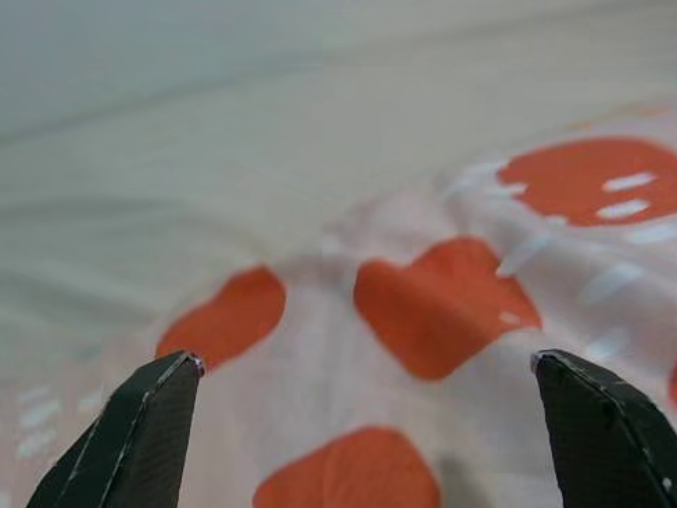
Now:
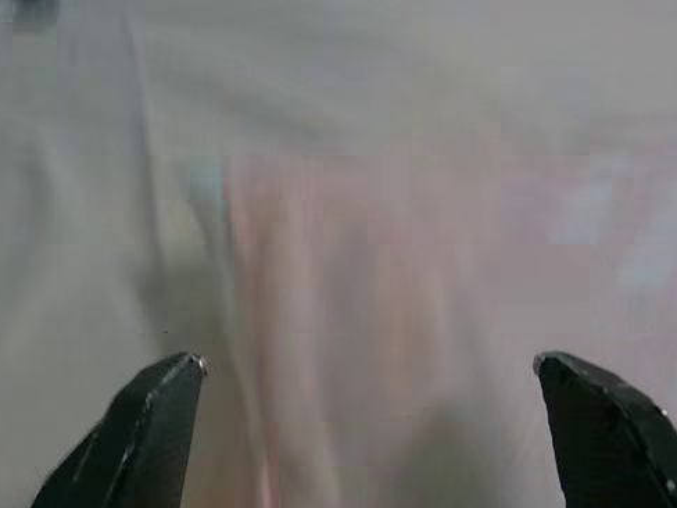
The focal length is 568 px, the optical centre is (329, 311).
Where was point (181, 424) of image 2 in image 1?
on the gripper
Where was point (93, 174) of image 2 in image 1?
out of view
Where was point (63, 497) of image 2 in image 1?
on the gripper
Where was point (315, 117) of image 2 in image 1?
[98, 299]
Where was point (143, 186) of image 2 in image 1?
out of view
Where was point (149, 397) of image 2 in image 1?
on the gripper
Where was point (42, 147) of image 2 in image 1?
out of view
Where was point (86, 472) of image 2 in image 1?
on the gripper
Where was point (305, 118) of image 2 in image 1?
[90, 302]
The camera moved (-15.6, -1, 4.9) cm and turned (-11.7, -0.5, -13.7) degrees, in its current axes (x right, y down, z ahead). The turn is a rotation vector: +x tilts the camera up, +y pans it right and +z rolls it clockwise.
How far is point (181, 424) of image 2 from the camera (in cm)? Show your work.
In image 1: it moves with the camera, so can't triangulate
Depth by eye ≈ 9.7 cm
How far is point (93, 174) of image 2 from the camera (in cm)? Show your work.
In image 1: out of view, so can't triangulate
Depth by eye ≈ 38.1 cm
